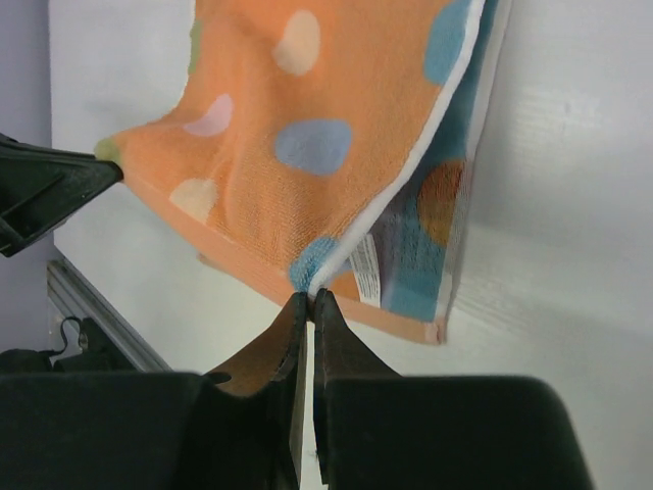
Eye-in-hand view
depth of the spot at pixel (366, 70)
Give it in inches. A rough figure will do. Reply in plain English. The picture puts the spot at pixel (366, 70) at a depth of 8 in.
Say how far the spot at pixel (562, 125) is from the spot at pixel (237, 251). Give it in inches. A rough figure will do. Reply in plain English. The Euclidean distance from the spot at pixel (562, 125) to the spot at pixel (237, 251) measures 6 in.
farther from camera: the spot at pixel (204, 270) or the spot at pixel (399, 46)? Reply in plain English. Depth comparison of the spot at pixel (204, 270) and the spot at pixel (399, 46): the farther is the spot at pixel (204, 270).
